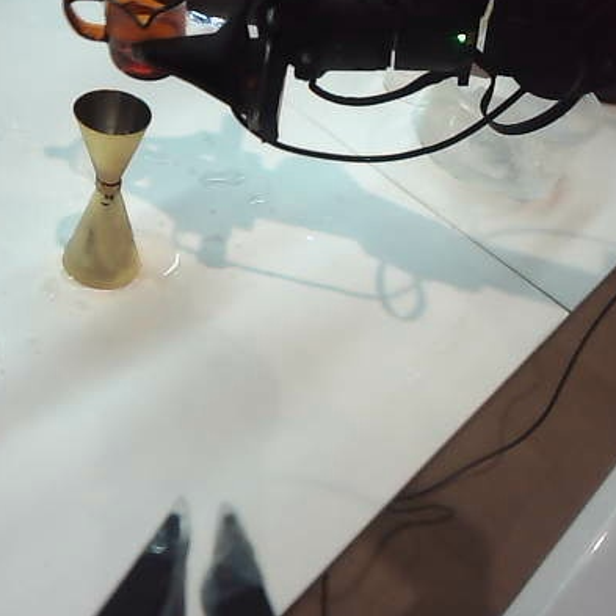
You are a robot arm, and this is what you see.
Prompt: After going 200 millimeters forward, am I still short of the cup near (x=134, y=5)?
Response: Yes

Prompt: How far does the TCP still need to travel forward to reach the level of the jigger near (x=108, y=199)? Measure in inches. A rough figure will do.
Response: 13

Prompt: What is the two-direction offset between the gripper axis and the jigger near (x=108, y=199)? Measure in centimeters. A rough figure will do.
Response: 9 left, 10 down

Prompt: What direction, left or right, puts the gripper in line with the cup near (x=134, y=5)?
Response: left

